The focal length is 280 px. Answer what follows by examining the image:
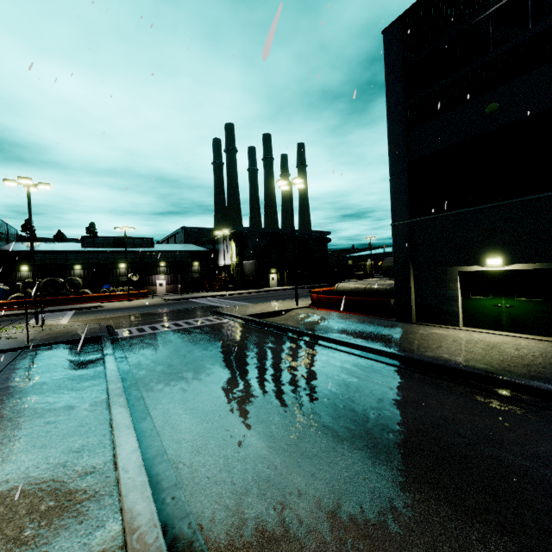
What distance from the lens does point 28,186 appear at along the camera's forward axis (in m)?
19.1

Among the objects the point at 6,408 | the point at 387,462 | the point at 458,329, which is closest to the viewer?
the point at 387,462

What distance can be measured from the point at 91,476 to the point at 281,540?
11.4ft

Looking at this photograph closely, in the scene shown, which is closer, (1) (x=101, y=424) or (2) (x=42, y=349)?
(1) (x=101, y=424)

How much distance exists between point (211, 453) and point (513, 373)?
8458 millimetres

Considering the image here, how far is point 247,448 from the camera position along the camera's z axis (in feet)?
15.8

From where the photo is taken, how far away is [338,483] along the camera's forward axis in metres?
3.91

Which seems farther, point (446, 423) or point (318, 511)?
point (446, 423)

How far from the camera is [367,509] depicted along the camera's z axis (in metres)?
3.47

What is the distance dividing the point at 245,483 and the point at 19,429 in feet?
16.5

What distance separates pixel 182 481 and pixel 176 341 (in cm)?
952

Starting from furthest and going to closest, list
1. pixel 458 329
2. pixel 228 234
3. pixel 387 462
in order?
pixel 228 234
pixel 458 329
pixel 387 462

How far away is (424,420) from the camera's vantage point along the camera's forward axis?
212 inches

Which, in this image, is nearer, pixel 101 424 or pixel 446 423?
pixel 446 423

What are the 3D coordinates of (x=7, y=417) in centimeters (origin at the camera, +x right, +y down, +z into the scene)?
(-597, 315, 613)

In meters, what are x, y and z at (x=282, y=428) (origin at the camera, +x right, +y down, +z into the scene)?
(0.13, 2.96, 5.37)

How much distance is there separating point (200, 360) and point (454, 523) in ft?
27.0

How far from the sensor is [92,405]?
695 cm

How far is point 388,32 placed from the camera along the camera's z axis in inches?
553

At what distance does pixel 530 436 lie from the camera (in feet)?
15.5

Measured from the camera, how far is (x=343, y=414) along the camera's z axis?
227 inches

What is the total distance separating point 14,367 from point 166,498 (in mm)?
9982

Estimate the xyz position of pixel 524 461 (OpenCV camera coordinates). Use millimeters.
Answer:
(3733, 2788, 4141)
